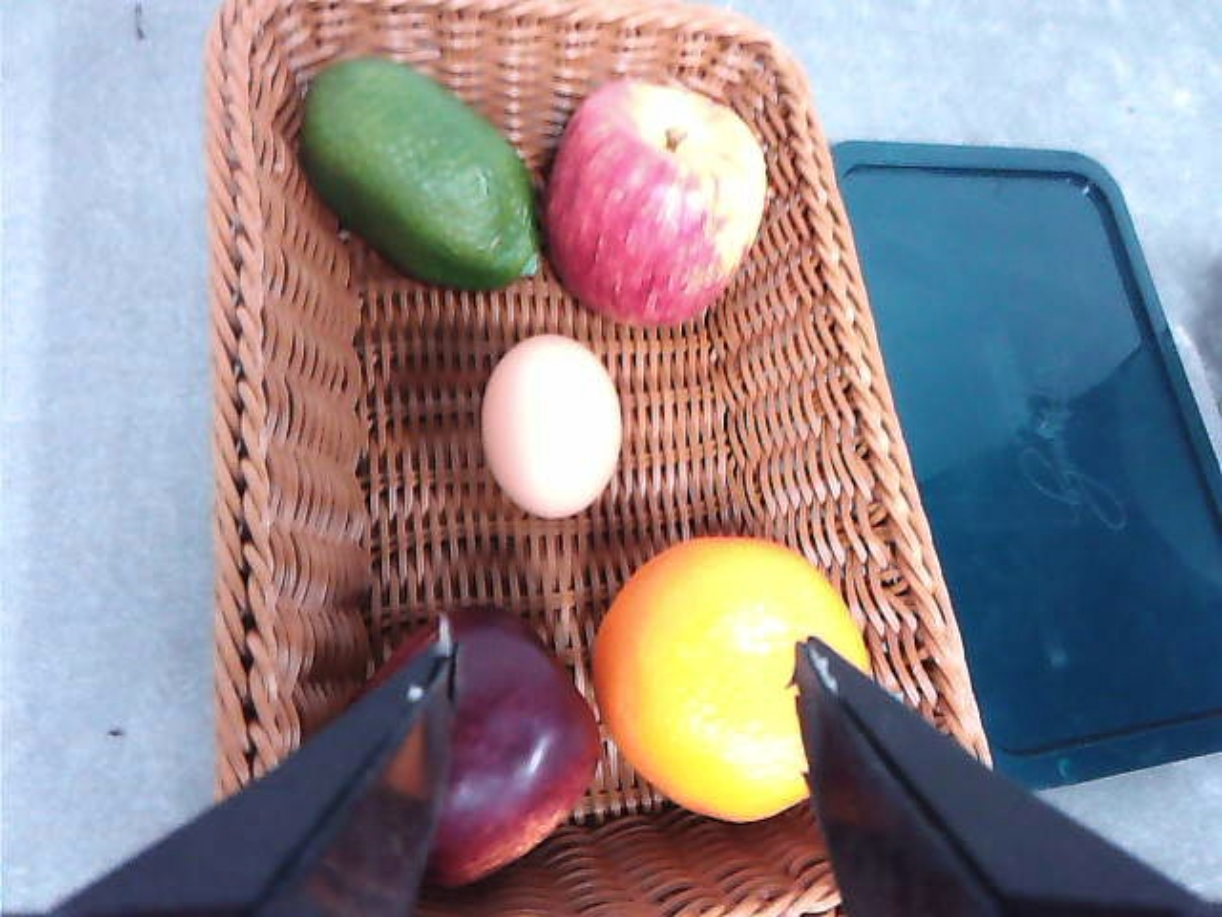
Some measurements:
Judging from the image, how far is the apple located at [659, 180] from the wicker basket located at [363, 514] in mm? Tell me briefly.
Just about 137 millimeters.
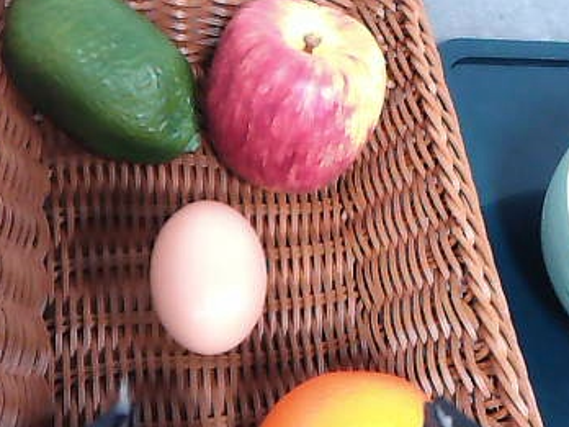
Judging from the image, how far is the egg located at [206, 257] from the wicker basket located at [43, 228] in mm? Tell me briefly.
Just about 72 millimeters.
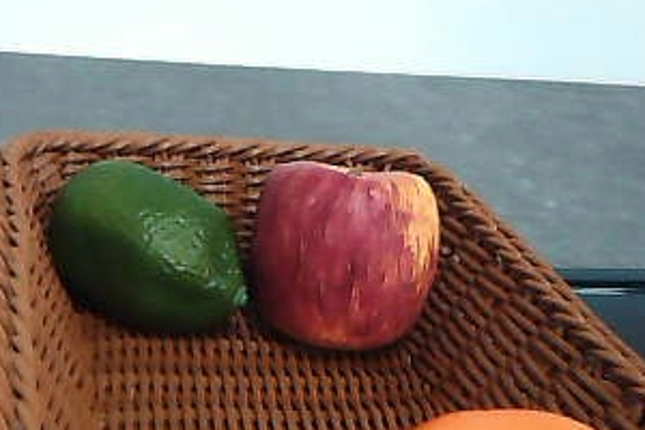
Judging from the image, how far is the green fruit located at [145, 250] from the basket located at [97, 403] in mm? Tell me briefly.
Just about 57 millimeters.
